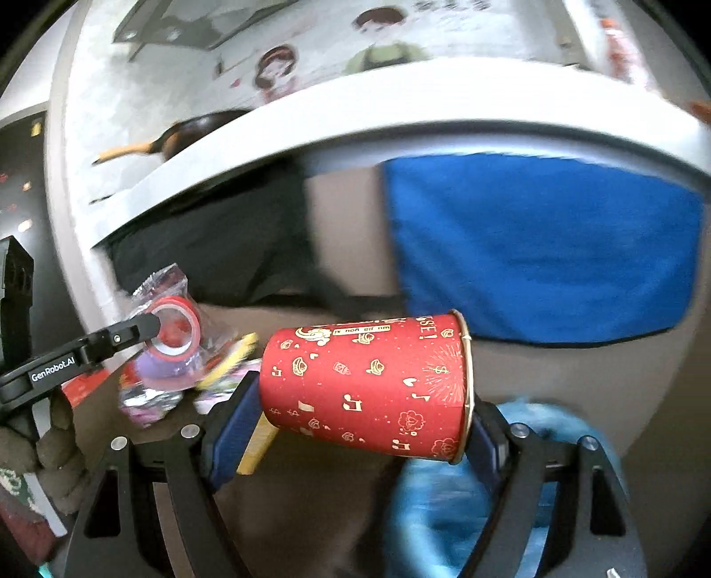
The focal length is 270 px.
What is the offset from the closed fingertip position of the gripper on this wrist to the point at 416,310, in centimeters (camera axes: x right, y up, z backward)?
(5.9, 2.7, -13.0)

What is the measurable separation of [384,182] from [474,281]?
0.379 feet

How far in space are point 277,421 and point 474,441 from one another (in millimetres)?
79

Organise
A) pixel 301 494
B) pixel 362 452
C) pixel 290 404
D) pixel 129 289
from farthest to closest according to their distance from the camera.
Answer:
pixel 129 289 → pixel 362 452 → pixel 301 494 → pixel 290 404

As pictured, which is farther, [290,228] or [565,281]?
[290,228]

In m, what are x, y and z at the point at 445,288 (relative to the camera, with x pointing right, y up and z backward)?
(0.081, 0.011, -0.234)

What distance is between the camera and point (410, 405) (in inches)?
3.42

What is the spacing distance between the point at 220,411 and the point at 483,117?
0.236 m

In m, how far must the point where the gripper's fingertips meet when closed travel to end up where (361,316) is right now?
0.140

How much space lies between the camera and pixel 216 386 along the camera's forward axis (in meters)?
0.302

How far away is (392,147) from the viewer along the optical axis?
215 mm

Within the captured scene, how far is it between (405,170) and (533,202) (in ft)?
0.357

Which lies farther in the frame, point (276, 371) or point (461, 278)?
point (461, 278)

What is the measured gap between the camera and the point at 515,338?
0.752ft

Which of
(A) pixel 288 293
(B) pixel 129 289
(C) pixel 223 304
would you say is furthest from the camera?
(B) pixel 129 289

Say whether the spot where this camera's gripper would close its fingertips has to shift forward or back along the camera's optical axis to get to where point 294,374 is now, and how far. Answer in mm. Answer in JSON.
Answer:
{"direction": "back", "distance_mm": 26}

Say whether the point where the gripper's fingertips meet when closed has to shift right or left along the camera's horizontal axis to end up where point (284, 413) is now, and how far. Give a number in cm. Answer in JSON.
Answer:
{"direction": "left", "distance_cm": 3.0}

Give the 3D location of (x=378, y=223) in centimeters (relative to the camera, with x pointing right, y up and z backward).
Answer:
(2.3, 7.1, -24.6)

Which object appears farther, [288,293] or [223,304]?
[223,304]

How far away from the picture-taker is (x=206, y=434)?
0.069 m

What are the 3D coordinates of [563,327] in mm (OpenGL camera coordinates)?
(199, -26, -203)

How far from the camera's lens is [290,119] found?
0.672 feet

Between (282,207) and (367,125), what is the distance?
125 mm

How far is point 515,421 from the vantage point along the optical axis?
226mm

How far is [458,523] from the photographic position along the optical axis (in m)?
0.162

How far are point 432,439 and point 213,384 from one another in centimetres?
30.9

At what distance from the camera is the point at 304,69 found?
65.6 cm
